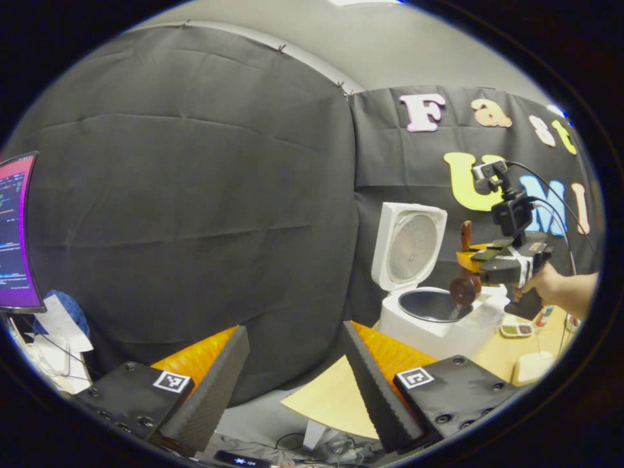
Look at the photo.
**Question:** what depth is point x=272, y=337 at
Give it in mm.
**Answer:** ~757 mm

**Question:** Which is closest to the camera between point x=395, y=296 and point x=231, y=262?
**Answer:** point x=395, y=296

**Question:** At what distance from the camera does point x=305, y=110 appear in mm?
**Answer:** ~829 mm

**Question:** Point x=231, y=262 is how far from point x=272, y=337 in mm?
**Answer:** ~422 mm

**Question:** Which sits in front relative to the camera, point x=437, y=296 or point x=322, y=172?
**Answer:** point x=437, y=296

**Question:** Compute the depth of point x=348, y=160 in camera coordinates. Give it in mm.
**Answer:** ~1062 mm

